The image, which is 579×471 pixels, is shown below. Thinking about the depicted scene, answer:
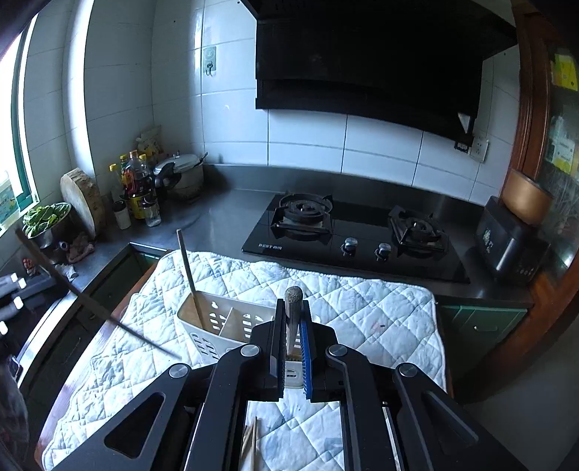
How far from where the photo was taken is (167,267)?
55.6cm

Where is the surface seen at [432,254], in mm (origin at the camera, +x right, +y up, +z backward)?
(490, -58, -674)

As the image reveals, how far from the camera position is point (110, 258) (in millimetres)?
608

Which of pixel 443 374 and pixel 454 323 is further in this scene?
pixel 454 323

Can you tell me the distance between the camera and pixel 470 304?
0.51m

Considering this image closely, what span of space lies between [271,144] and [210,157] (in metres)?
0.32

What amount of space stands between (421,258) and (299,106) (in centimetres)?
69.3

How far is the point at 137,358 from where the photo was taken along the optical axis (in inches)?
12.93

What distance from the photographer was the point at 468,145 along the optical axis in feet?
2.19

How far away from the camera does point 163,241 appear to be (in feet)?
2.29

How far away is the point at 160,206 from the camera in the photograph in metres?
0.91

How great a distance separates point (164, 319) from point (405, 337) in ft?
1.68

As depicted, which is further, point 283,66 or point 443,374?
point 283,66

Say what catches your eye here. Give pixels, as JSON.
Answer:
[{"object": "caddy", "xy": [215, 327]}]

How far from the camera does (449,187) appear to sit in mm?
844

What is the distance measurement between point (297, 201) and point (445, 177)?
2.230 ft

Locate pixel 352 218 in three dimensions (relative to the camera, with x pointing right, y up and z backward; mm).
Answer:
(238, 65, -846)

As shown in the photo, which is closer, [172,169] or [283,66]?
[283,66]
